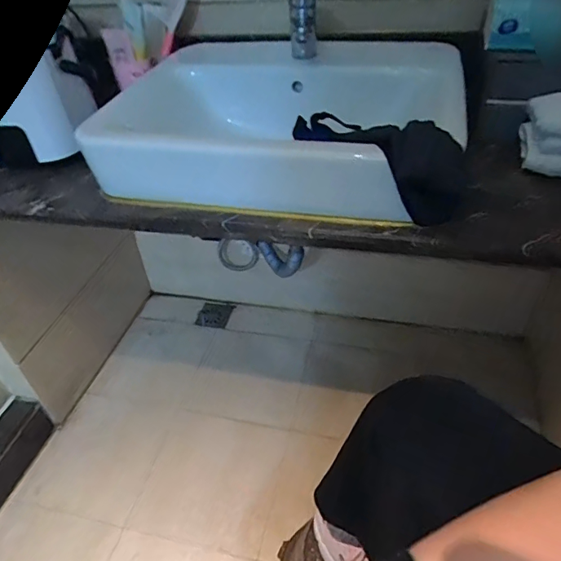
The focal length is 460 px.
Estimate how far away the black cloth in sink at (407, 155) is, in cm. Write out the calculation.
Endpoints: (297, 116), (447, 221)
Actual span ≈ 22.8 cm
Apparent span = sqrt((447 - 297)^2 + (221 - 116)^2) = 183 px
Distance from the camera = focal length * actual span / apparent span = 460 * 22.8 / 183 = 57.3 cm
